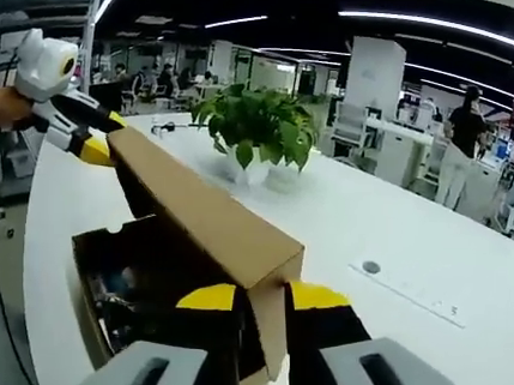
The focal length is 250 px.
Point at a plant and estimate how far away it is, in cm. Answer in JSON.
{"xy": [265, 119], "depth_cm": 65.3}
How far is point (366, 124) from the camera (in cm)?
309.8
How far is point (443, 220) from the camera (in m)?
0.69
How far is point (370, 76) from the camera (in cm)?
500.7
